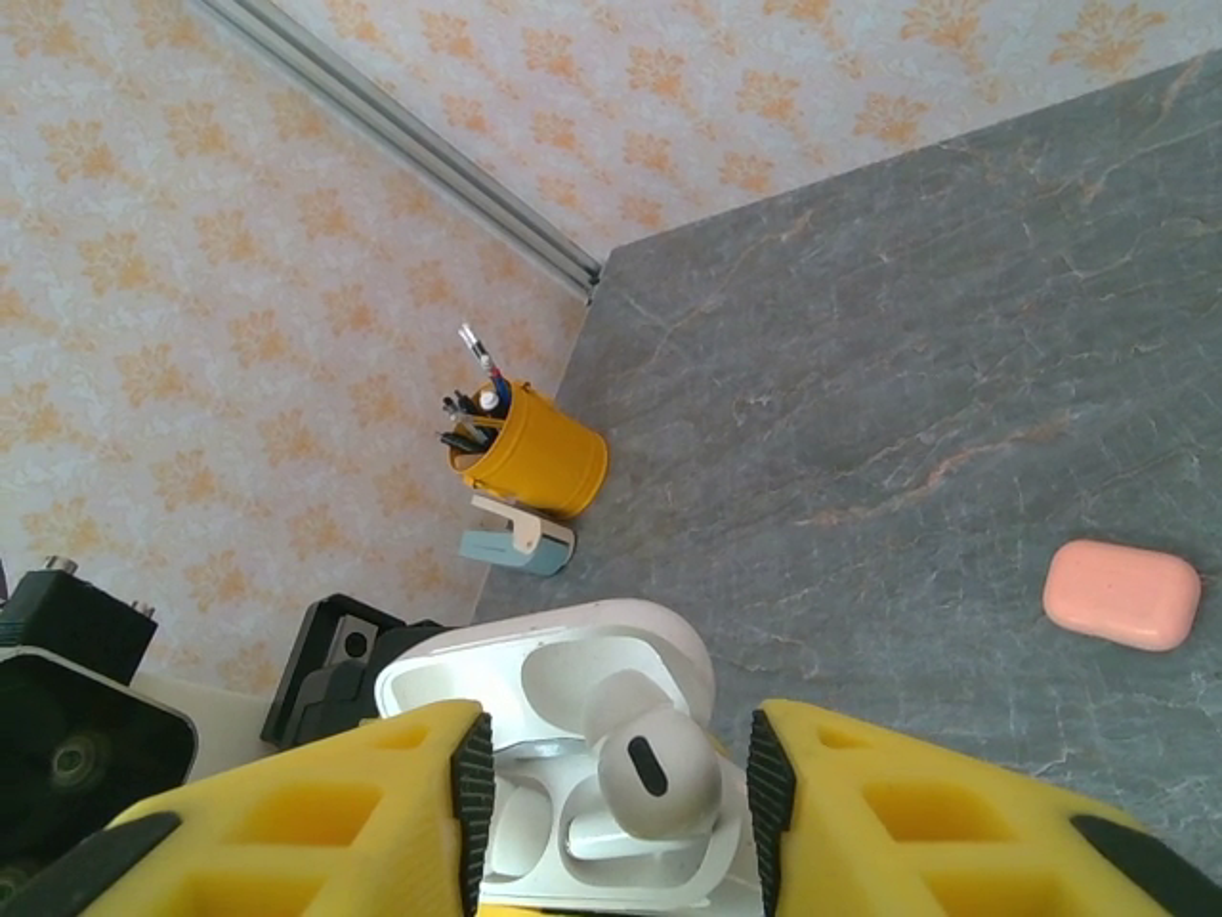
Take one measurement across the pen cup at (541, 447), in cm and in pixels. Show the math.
Physical span ≈ 9.2 cm
Edge pixels: (505, 498), (565, 415)
Span in pixels = √((565 - 505)² + (498 - 415)²) = 102 px
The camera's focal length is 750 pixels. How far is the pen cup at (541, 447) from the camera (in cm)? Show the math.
Depth = focal length × physical span / span in pixels = 750 × 9.2 / 102 = 67.6 cm
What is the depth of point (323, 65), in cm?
71.2
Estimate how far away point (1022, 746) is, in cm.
35.7
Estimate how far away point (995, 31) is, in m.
0.476
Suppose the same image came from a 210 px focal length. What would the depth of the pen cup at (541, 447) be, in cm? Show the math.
Depth = focal length × physical span / span in pixels = 210 × 9.2 / 102 = 18.9 cm
